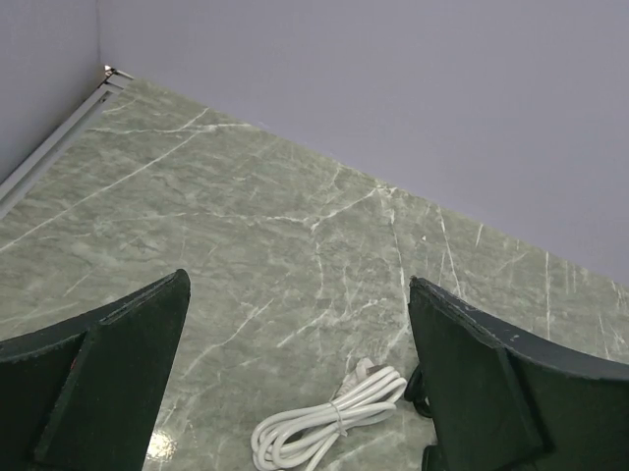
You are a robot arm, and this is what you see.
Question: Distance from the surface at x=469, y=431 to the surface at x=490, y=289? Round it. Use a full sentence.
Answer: The surface at x=490, y=289 and the surface at x=469, y=431 sit about 57 centimetres from each other.

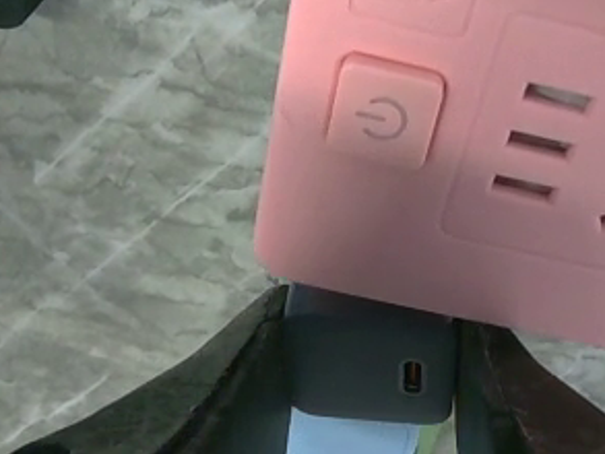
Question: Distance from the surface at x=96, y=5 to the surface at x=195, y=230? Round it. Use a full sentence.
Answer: The surface at x=195, y=230 and the surface at x=96, y=5 sit about 6 centimetres from each other.

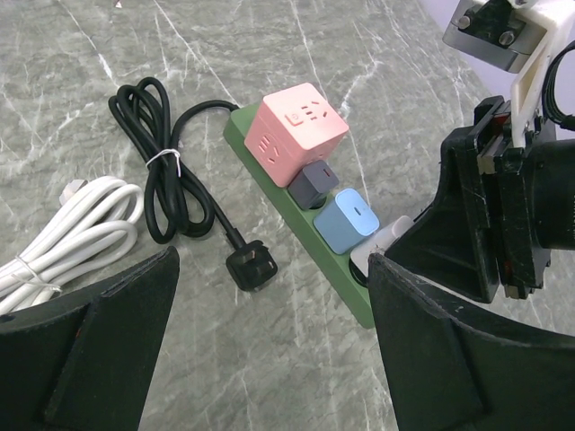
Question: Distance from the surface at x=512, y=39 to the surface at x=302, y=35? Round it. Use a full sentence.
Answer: The surface at x=302, y=35 and the surface at x=512, y=39 sit about 41 centimetres from each other.

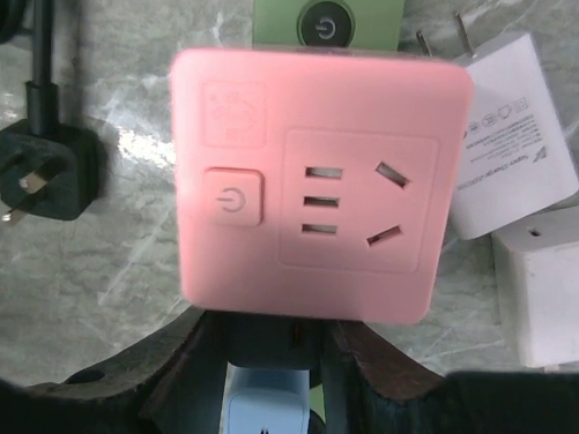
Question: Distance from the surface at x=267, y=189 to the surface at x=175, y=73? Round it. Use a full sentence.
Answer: The surface at x=175, y=73 and the surface at x=267, y=189 sit about 3 centimetres from each other.

